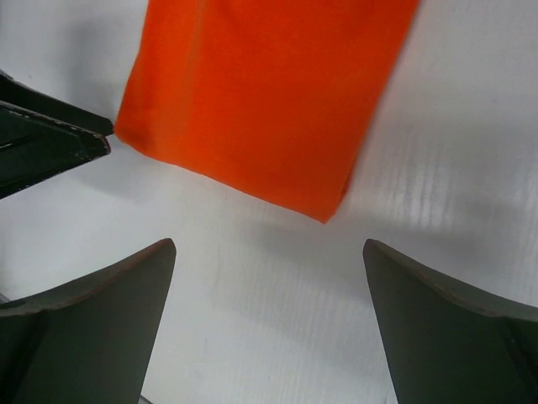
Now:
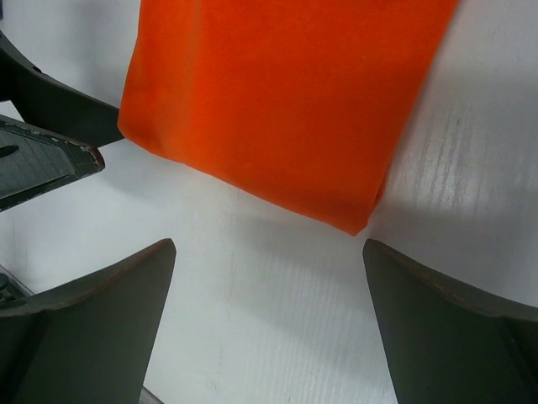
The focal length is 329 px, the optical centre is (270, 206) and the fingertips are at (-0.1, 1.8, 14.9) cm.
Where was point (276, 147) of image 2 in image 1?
[260, 150]
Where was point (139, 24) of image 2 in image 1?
[141, 42]
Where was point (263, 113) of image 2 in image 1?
[249, 121]
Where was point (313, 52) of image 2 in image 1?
[292, 73]
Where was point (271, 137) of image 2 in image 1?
[256, 142]
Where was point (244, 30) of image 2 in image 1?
[234, 52]
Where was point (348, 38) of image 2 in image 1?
[321, 63]
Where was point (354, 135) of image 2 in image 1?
[324, 140]
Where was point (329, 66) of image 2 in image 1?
[305, 84]
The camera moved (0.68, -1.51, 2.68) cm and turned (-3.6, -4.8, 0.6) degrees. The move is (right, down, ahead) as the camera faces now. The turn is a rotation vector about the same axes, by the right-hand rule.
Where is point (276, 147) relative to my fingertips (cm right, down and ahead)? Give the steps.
Match in image 1: (260, 150)
Lens distortion: small
Corrected for the turn = (260, 150) rotated by (3.6, 4.8, -0.6) degrees = (287, 128)
Parallax in y = 128 − 147 = -19 px
Pixels from centre = 128 − 206 = -78 px
Depth = (focal length × move down − pixels from centre × move ahead) ÷ parallax = (329 × (-1.51) − (-78) × 2.68) ÷ (-19) = (-496.79 − (-209.04)) ÷ (-19) = -287.75 ÷ (-19) = 15.1 cm
Right of the camera = (x − centre x) × depth ÷ focal length = (276 − 270) × 15.1 ÷ 329 = 0.3 cm
Down from the camera = (y − centre y) × depth ÷ focal length = (147 − 206) × 15.1 ÷ 329 = -2.7 cm
Offset = (right, down, depth) − fingertips = (0.3, -2.7, 15.1) − (-0.1, 1.8, 14.9) = (0.4, -4.5, 0.2) cm
Between the fingers? no
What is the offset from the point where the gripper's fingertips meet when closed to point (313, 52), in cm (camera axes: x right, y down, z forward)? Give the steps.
Match in image 1: (292, 73)
Lens distortion: small
Corrected for the turn = (292, 73) rotated by (3.6, 4.8, -0.6) degrees = (319, 47)
Parallax in x = 319 − 313 = 6 px, too small to triangulate
Estimated depth ≈ 14.5 cm
Right of the camera = (x − centre x) × depth ÷ focal length = (313 − 270) × 14.5 ÷ 329 = 1.9 cm
Down from the camera = (y − centre y) × depth ÷ focal length = (52 − 206) × 14.5 ÷ 329 = -6.8 cm
Offset = (right, down, depth) − fingertips = (1.9, -6.8, 14.5) − (-0.1, 1.8, 14.9) = (2.0, -8.6, -0.4) cm
Between the fingers? no
